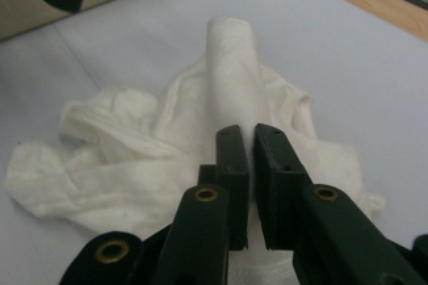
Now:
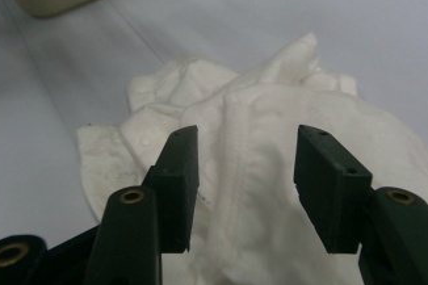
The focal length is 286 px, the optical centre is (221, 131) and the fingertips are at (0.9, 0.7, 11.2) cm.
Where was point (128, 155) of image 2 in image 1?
[52, 174]
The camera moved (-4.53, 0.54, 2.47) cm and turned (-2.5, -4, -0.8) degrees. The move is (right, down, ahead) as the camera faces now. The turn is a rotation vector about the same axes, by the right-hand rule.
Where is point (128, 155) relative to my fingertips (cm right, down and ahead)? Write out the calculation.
Match in image 1: (52, 174)
Lens distortion: small
With the camera's turn undone = (52, 174) rotated by (2.5, 4, 0.8) degrees = (78, 158)
Shift in x = 78 - 128 = -50 px
Pixels from centre = 78 - 221 = -143 px
Depth = (focal length × move right - pixels from centre × move ahead) / shift = (286 × (-4.53) - (-143) × 2.47) / (-50) = (-1295.58 - (-353.21)) / (-50) = -942.37 / (-50) = 18.8 cm
Right of the camera = (x - centre x) × depth / focal length = (128 - 221) × 18.8 / 286 = -6.1 cm
Down from the camera = (y - centre y) × depth / focal length = (155 - 131) × 18.8 / 286 = 1.6 cm
From the fingertips = (right, down, depth) - fingertips = (-6.1, 1.6, 18.8) - (0.9, 0.7, 11.2) = (-7.0, 0.9, 7.6) cm
Would the fingertips close on that exact spot? no
